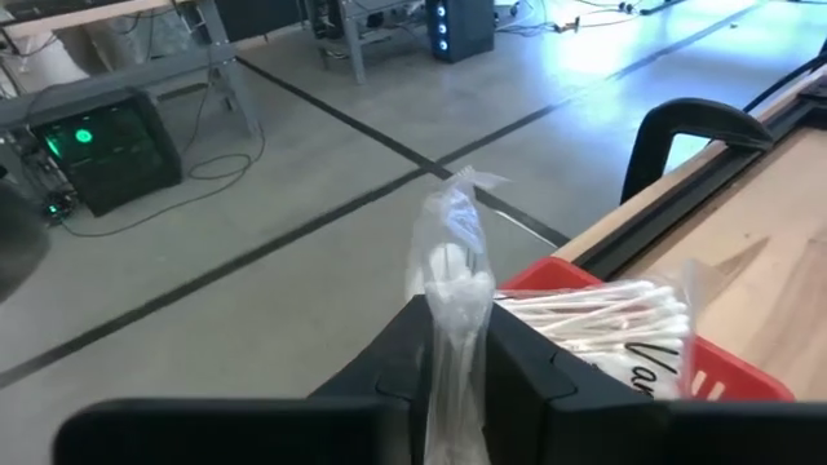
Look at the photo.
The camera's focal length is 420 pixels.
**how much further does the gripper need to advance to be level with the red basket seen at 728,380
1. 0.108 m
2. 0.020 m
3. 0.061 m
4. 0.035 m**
4

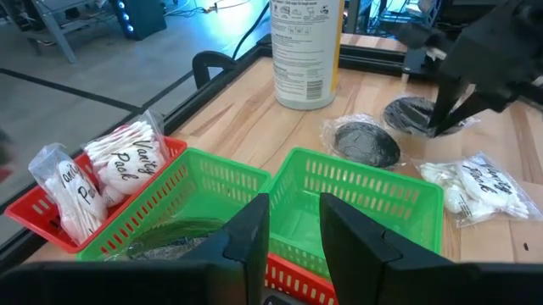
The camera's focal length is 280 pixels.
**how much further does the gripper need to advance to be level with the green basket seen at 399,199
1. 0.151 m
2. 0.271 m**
1

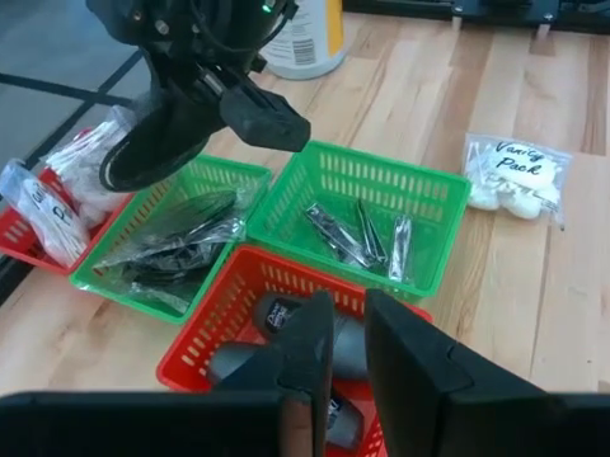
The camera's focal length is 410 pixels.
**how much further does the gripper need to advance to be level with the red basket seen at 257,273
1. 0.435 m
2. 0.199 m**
2

